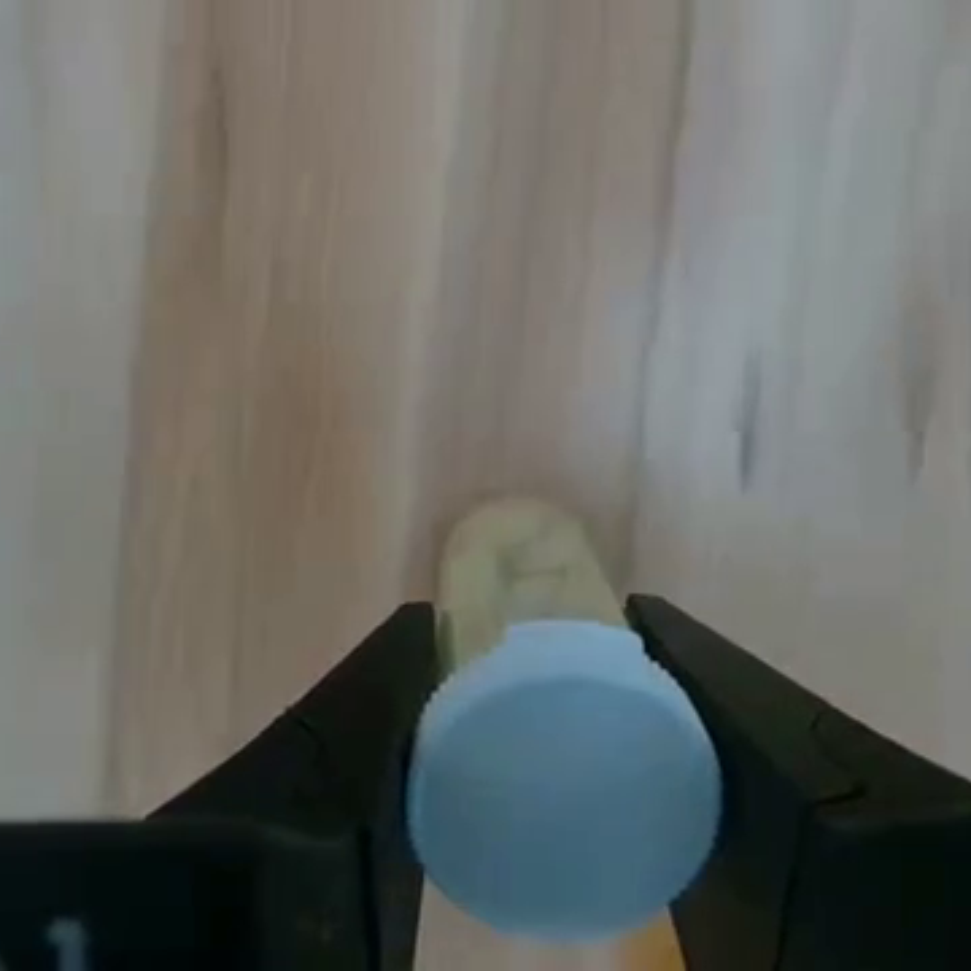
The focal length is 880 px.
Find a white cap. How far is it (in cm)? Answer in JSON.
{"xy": [567, 764], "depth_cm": 7.7}
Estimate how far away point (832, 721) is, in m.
0.07
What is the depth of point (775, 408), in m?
0.14
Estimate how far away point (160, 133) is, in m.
0.13
